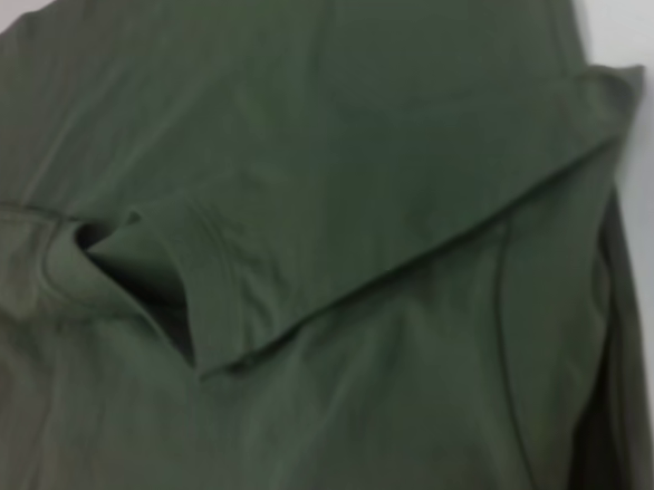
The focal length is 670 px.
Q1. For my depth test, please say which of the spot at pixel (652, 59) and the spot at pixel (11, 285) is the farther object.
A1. The spot at pixel (11, 285).

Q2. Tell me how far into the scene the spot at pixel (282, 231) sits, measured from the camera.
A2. Around 30.6 cm.

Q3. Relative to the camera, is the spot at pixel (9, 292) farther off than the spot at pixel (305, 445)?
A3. Yes.

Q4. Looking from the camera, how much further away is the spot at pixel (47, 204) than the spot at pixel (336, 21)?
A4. Around 6.2 cm.

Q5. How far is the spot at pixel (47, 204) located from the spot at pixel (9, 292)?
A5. Around 5.7 cm.

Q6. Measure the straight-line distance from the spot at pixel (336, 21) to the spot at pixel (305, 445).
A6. Around 21.6 cm.

